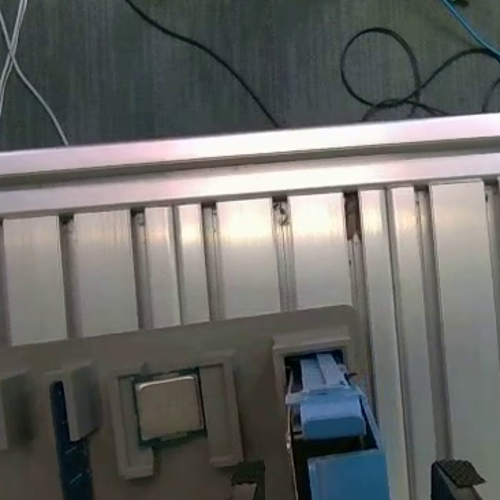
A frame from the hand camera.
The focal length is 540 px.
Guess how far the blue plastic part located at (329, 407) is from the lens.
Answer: The distance from the camera to the blue plastic part located at (329, 407) comes out to 14.5 cm.
